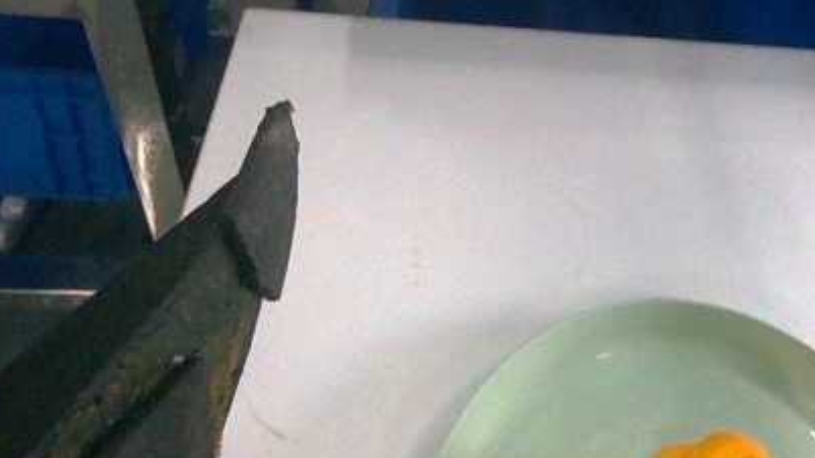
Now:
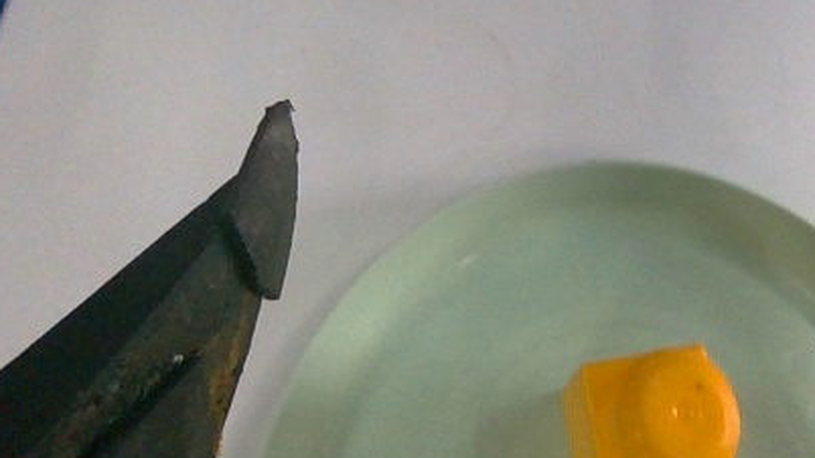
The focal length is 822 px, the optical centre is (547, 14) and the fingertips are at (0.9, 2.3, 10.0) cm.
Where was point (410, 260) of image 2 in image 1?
[520, 373]
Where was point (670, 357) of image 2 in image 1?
[726, 438]
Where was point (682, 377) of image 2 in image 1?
[736, 451]
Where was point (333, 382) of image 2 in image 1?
out of view
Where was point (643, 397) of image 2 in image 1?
out of view
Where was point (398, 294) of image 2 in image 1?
[509, 400]
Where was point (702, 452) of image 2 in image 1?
out of view
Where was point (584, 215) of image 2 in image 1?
[648, 344]
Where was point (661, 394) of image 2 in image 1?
out of view
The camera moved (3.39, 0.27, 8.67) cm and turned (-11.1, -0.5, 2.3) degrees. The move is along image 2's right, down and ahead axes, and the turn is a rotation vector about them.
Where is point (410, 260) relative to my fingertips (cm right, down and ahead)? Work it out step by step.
Match in image 1: (520, 373)
Lens distortion: small
With the camera's turn undone = (520, 373) rotated by (11.1, 0.5, -2.3) degrees = (539, 197)
Disparity in x = 539 - 410 = 129 px
Pixels from centre = 539 - 547 = -8 px
Depth = (focal length * move right - pixels from centre * move ahead) / disparity = (822 * 3.39 - (-8) * 8.67) / 129 = (2786.58 - (-69.36)) / 129 = 2855.94 / 129 = 22.1 cm
Right of the camera = (x - centre x) * depth / focal length = (410 - 547) * 22.1 / 822 = -3.7 cm
Down from the camera = (y - centre y) * depth / focal length = (260 - 14) * 22.1 / 822 = 6.6 cm
Offset = (right, down, depth) - fingertips = (-3.7, 6.6, 22.1) - (0.9, 2.3, 10.0) = (-4.6, 4.3, 12.1) cm
Between the fingers? no
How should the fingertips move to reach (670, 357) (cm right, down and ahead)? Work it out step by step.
Match in image 1: (726, 438)
Lens distortion: small
With the camera's turn undone = (726, 438) rotated by (11.1, 0.5, -2.3) degrees = (733, 246)
Disparity in y = 246 - 357 = -111 px
Pixels from centre = 246 - 14 = 232 px
Depth = (focal length * move down - pixels from centre * move ahead) / disparity = (822 * 0.27 - 232 * 8.67) / (-111) = (221.94 - 2011.44) / (-111) = -1789.5 / (-111) = 16.1 cm
Right of the camera = (x - centre x) * depth / focal length = (670 - 547) * 16.1 / 822 = 2.4 cm
Down from the camera = (y - centre y) * depth / focal length = (357 - 14) * 16.1 / 822 = 6.7 cm
Offset = (right, down, depth) - fingertips = (2.4, 6.7, 16.1) - (0.9, 2.3, 10.0) = (1.5, 4.4, 6.1) cm
Between the fingers? no
